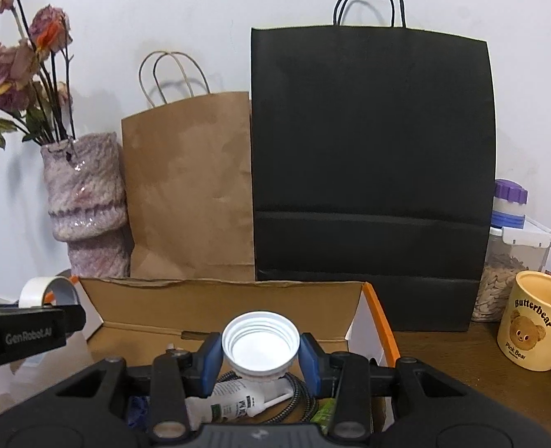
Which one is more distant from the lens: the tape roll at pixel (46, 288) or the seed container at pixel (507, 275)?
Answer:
The seed container
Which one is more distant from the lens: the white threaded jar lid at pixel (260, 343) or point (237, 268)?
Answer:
Point (237, 268)
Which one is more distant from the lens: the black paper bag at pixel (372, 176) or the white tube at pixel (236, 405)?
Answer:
The black paper bag
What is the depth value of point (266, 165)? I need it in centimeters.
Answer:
30.5 cm
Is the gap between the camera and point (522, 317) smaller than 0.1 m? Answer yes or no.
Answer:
No
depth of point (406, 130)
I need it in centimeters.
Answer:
26.8 cm
